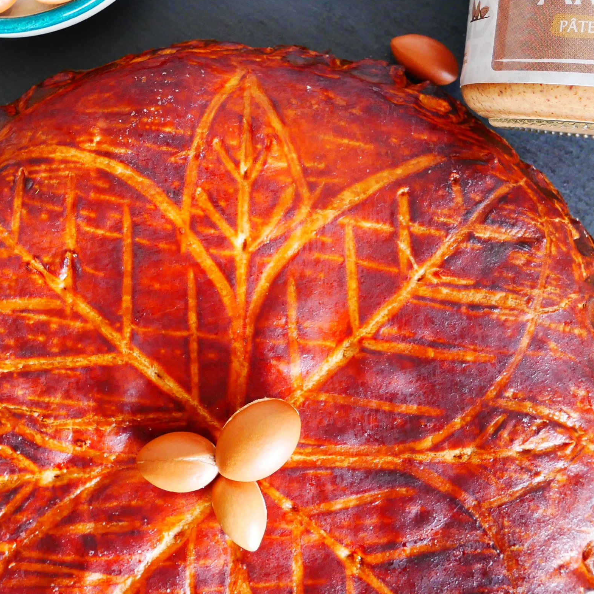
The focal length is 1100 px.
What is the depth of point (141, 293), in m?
0.327
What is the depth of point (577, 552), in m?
0.327
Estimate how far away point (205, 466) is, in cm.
30.3
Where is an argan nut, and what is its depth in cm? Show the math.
Position in the image: (257, 440)
Edge pixels: (222, 473), (293, 407)
Apparent size = sqrt((293 - 222)^2 + (473 - 407)^2) = 97 px
Physical size: about 2.6 cm
Distance from the camera = focal length * physical size / apparent size = 1100 * 2.6 / 97 = 29.5 cm
